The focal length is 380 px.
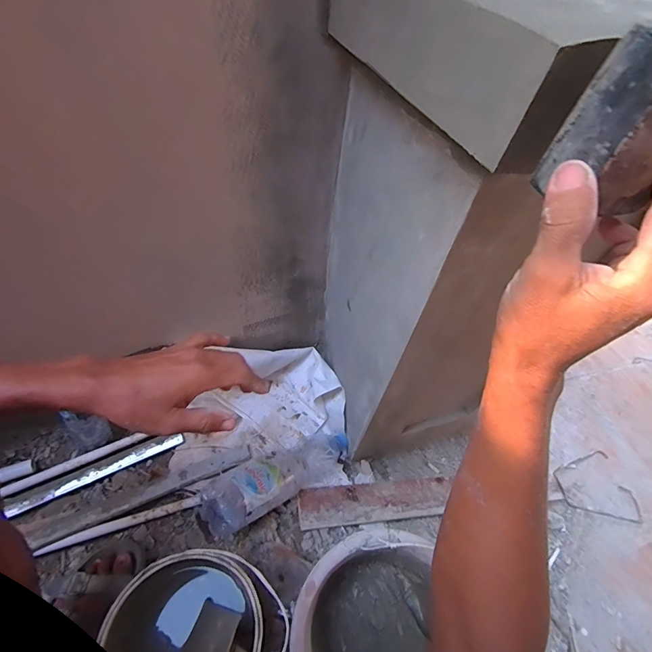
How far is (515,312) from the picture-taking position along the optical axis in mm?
215

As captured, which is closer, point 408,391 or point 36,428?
point 408,391

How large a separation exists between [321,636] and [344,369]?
1.374ft

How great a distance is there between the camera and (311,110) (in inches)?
18.55

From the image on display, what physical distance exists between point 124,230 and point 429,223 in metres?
0.59

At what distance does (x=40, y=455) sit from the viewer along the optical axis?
0.71 meters

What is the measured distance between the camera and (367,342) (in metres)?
0.59

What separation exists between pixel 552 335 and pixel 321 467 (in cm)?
62.1

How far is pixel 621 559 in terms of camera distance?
0.77 meters

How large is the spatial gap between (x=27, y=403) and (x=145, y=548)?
1.555ft

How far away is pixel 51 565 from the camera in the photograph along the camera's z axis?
61.7 centimetres

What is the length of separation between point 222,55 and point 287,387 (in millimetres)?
619

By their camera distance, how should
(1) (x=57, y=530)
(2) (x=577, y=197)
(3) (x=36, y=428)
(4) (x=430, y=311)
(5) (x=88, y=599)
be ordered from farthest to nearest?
(3) (x=36, y=428) > (1) (x=57, y=530) > (5) (x=88, y=599) > (4) (x=430, y=311) > (2) (x=577, y=197)

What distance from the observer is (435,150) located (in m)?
0.34

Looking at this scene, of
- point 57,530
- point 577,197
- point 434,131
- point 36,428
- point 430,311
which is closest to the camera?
point 577,197

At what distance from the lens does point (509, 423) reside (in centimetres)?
24.1

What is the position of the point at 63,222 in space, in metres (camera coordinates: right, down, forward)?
(-0.424, -0.168, 0.621)

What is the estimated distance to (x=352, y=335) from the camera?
0.66m

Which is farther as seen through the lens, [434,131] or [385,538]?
[385,538]

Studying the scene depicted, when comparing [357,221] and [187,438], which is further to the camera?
[187,438]

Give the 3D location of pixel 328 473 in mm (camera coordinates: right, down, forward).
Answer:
(5, 290, 757)

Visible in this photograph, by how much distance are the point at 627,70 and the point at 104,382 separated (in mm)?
373

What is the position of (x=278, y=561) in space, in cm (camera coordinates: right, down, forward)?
(-7.9, 39.5, 64.5)
